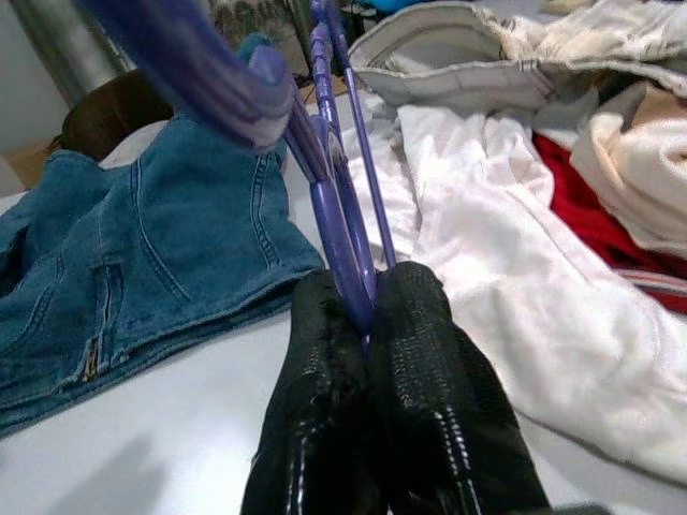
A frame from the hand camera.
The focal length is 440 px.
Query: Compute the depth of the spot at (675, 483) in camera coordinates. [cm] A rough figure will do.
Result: 16
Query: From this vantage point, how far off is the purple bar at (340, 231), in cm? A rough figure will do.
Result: 8
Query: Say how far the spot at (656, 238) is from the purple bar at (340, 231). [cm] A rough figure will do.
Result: 21
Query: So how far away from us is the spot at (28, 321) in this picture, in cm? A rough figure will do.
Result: 29
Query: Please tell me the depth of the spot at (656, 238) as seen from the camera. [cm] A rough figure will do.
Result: 22
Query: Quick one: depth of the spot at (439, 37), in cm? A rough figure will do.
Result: 38
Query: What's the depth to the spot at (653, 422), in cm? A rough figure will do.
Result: 15
